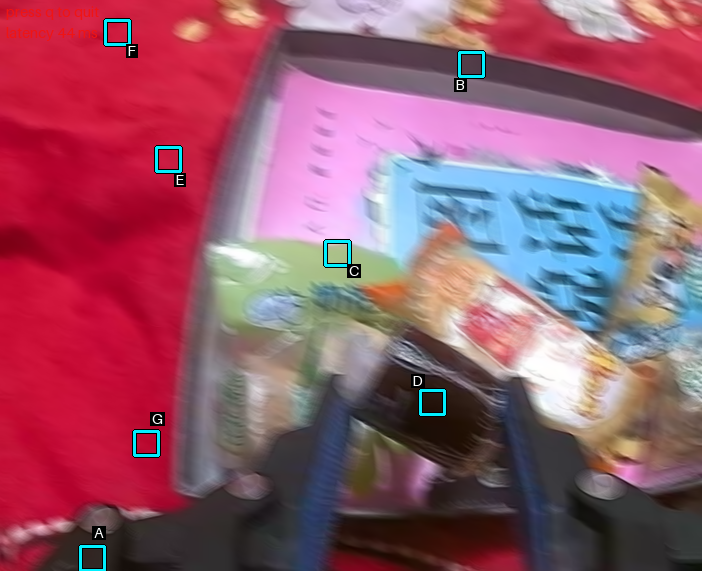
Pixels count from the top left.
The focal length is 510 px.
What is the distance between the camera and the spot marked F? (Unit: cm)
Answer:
26.8
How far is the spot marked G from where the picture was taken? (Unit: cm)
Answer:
15.9
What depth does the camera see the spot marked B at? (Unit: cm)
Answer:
26.0
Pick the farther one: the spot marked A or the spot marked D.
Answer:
spot marked D
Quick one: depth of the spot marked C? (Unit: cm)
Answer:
19.0
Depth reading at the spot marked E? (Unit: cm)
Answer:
22.0
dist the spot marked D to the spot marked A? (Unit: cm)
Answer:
7.5
